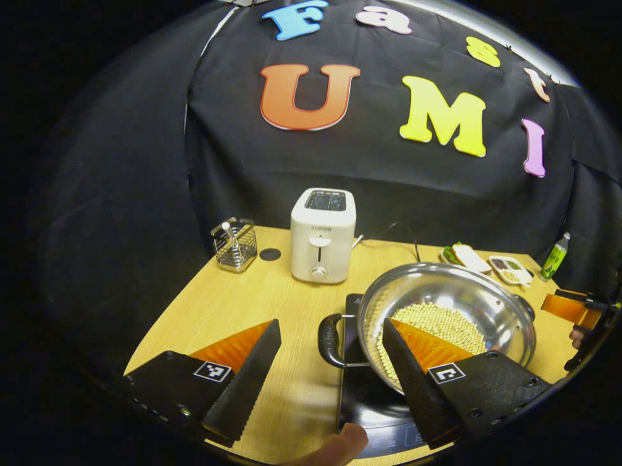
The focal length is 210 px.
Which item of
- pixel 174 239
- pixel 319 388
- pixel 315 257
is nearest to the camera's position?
pixel 319 388

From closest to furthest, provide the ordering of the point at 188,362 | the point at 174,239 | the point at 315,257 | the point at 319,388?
the point at 188,362
the point at 319,388
the point at 315,257
the point at 174,239

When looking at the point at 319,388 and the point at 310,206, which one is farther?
the point at 310,206

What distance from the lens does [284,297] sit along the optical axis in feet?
1.20

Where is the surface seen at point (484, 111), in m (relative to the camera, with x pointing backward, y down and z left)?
(-0.401, -0.500, -0.582)

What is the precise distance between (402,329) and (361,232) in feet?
1.85

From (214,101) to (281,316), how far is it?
2.458 feet

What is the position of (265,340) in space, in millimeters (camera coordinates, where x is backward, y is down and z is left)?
(-115, 78, 31)

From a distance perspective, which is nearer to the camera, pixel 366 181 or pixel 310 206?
pixel 310 206

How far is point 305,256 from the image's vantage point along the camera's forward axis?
0.38 metres

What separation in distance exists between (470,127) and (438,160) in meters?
0.21

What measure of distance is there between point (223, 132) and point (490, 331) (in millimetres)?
868

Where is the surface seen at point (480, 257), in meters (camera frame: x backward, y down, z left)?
(-0.426, 0.076, -0.462)

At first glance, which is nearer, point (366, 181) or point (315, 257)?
point (315, 257)

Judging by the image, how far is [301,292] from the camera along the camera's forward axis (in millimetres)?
380

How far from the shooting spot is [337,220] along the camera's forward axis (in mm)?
344

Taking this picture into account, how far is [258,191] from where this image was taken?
2.128 feet

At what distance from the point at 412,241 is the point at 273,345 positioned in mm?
639

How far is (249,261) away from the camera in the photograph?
0.45m

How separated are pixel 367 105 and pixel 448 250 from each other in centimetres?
53.8

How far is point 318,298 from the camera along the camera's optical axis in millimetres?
365

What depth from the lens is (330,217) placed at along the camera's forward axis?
13.68 inches

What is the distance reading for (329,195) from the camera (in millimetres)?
468
